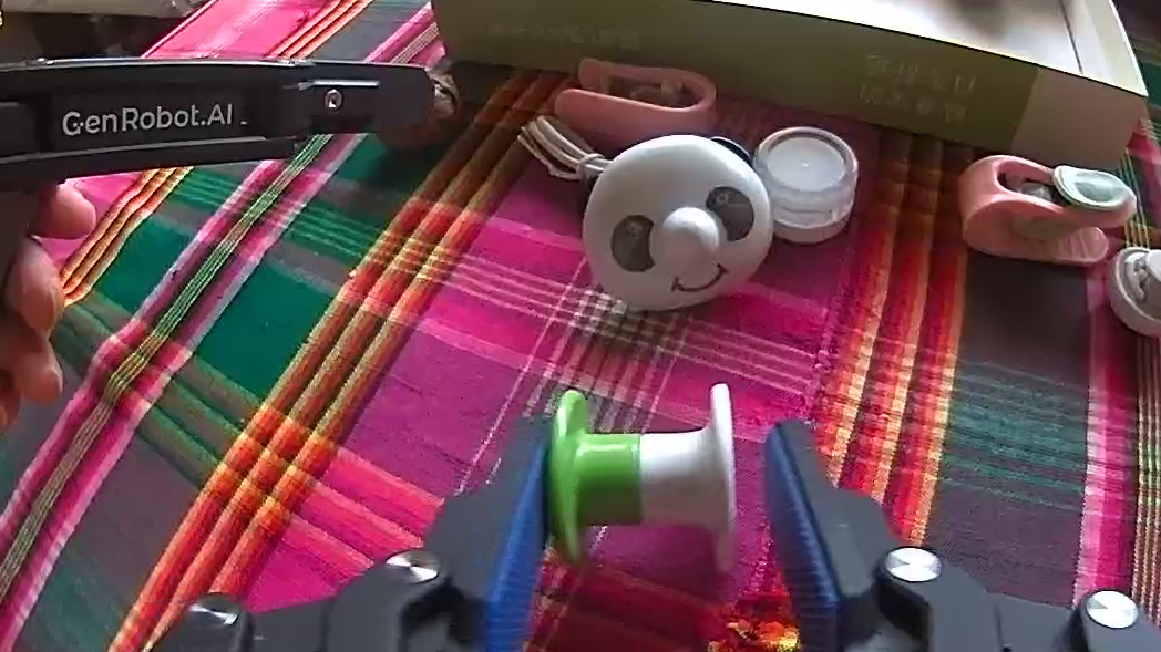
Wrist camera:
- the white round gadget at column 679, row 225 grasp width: 4.5 cm
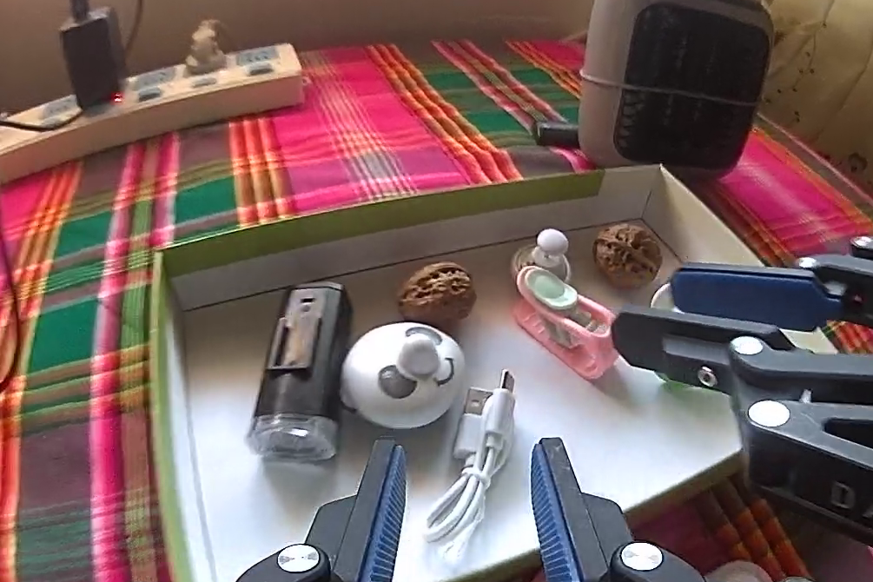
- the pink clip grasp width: 2.5 cm
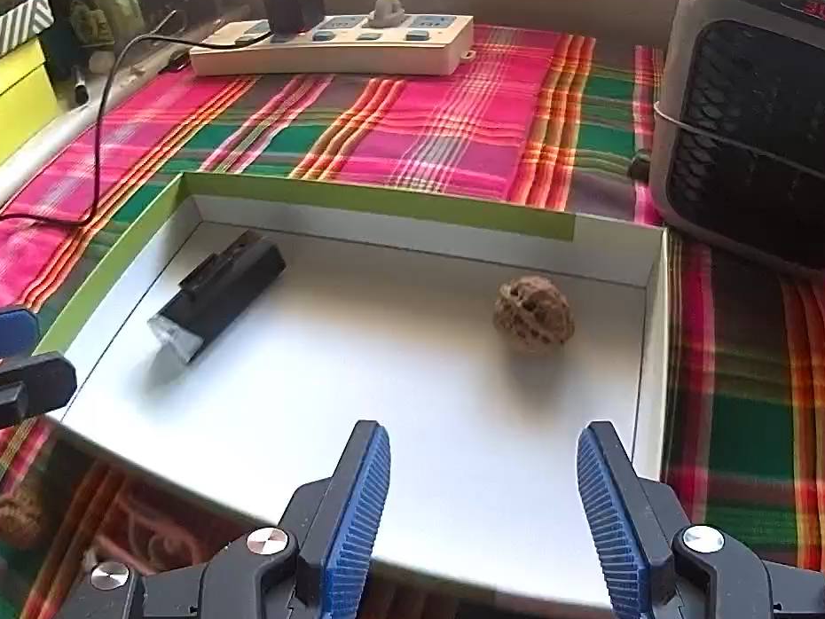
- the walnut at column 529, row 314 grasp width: 2.8 cm
